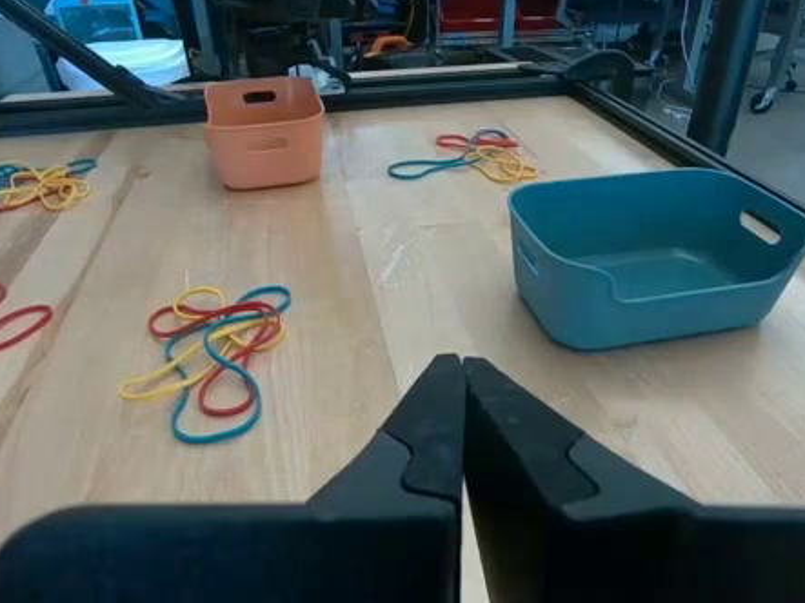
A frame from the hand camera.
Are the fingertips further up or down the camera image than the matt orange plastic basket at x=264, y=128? Down
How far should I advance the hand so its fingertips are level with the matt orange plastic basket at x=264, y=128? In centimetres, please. Approximately 39 cm
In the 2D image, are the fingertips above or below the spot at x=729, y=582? Above
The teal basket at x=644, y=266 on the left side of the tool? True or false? False
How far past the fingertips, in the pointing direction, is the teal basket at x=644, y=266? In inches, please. Approximately 11 in
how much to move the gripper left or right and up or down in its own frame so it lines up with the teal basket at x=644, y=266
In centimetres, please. Right by 14 cm; down by 7 cm
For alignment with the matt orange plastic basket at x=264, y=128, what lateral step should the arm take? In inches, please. Left by 5 in
